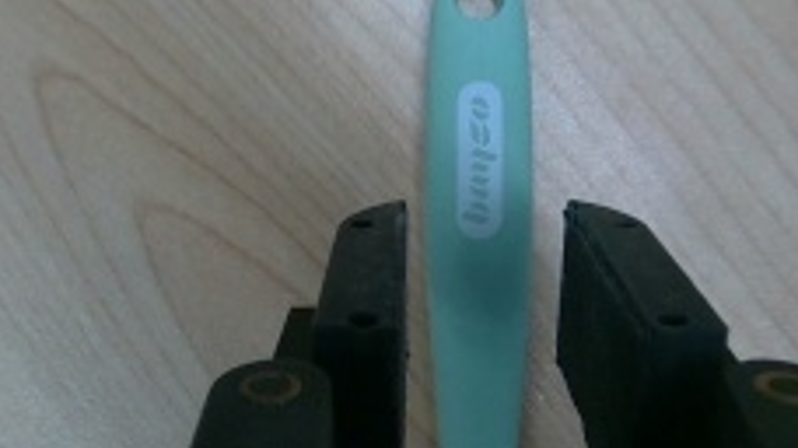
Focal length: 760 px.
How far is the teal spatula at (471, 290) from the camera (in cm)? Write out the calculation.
Physical size ≈ 1.4 cm
Opposite edges: (428, 290), (530, 290)
Apparent size = 530 - 428 = 102 px
Depth = focal length × physical size / apparent size = 760 × 1.4 / 102 = 10.4 cm
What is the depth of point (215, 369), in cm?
13.2
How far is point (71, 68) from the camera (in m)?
0.13
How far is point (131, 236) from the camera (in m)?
0.13
